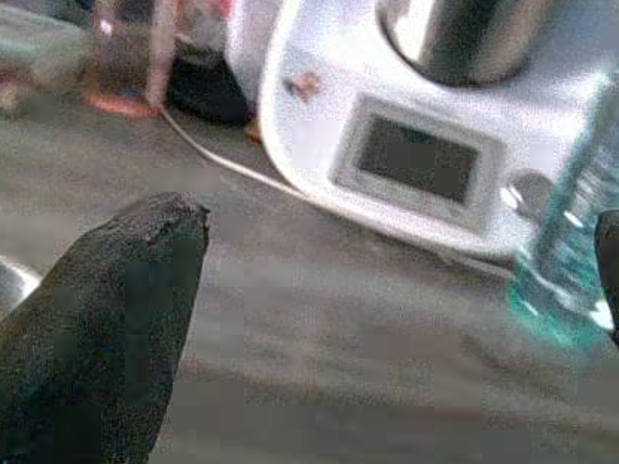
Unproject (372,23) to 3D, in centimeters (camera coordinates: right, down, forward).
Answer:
(5.4, -18.1, 50.5)

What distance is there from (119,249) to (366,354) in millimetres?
259

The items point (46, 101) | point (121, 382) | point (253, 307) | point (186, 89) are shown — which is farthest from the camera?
point (186, 89)

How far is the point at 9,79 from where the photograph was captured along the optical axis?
0.46m

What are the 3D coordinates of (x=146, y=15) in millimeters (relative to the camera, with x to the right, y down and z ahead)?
(-149, -198, 540)

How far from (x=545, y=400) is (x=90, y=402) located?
0.31m

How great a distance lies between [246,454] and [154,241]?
0.18 m

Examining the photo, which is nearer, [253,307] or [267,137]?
[253,307]

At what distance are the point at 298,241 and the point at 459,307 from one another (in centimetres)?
11.8

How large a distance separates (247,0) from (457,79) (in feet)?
0.84

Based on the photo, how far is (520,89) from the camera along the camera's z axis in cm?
48.8

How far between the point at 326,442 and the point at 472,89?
0.33m

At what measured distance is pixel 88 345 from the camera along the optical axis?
0.213 feet

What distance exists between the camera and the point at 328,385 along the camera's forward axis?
0.950 ft

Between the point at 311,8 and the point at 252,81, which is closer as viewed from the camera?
the point at 311,8

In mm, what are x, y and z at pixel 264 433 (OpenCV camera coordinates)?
(-18, 81, 251)

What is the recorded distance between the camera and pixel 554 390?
342 millimetres

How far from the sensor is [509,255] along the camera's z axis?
1.449 ft

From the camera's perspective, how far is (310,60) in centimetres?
48.3

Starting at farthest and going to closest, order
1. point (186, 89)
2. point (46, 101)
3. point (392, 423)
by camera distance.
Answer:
1. point (186, 89)
2. point (46, 101)
3. point (392, 423)

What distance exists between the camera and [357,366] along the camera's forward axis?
31.1 cm

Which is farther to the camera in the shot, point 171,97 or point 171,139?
point 171,97

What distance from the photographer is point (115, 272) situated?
7.2 centimetres
